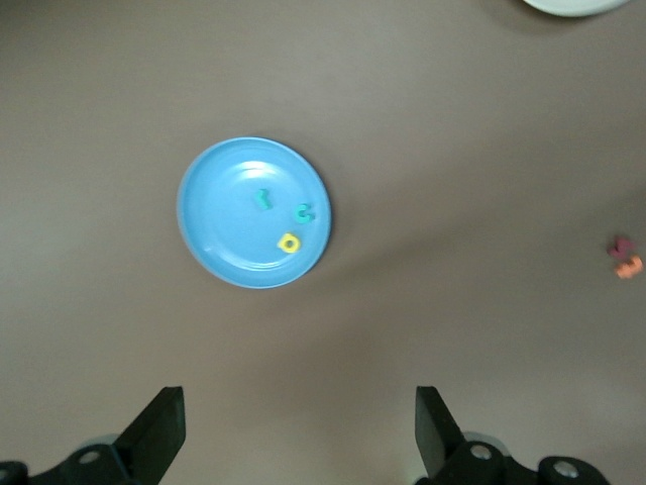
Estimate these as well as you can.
Estimate depth: the blue plate at 222,222. No need to be exact.
Answer:
527 mm
Which one is closer to the lens, the spot at pixel 314,455 or the spot at pixel 72,457, in this image?
Answer:
The spot at pixel 72,457
What distance separates the spot at pixel 304,209 from the camera? No need to be exact.
Answer:
507 mm
camera to the spot at pixel 365,398 distance pls
No need to be exact.
Answer:
594 mm
What is the depth value of the spot at pixel 431,402? No need to be exact.
Answer:
133 mm
i need the depth for the spot at pixel 108,268
No need to be exact.
Answer:
568 mm
From this vantage point, how far off is the spot at pixel 267,233? No need to be exact.
Answer:
526 mm
